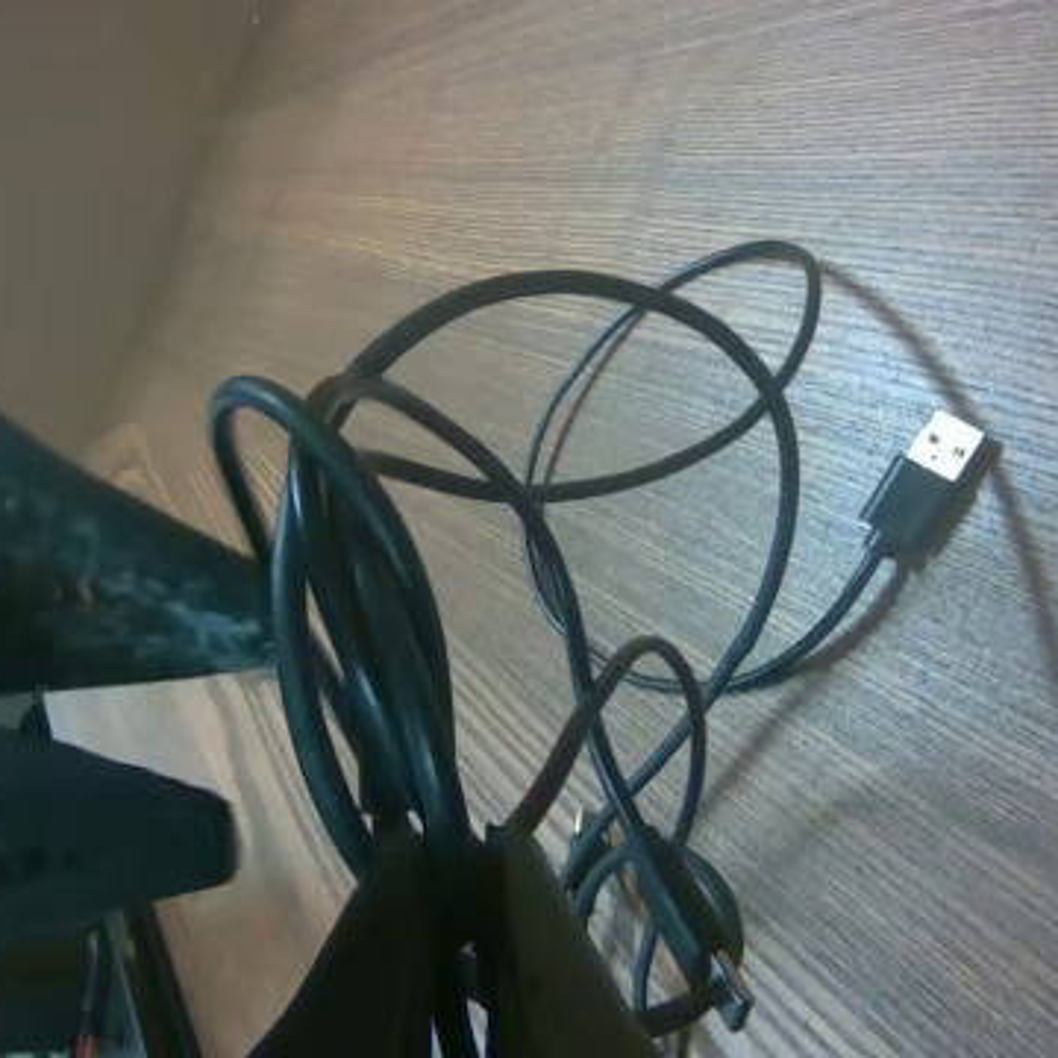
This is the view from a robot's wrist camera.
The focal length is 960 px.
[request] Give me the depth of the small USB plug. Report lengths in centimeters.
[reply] 21.5 cm
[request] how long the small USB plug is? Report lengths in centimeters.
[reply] 3.3 cm
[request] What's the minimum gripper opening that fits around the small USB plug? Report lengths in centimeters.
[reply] 1.6 cm
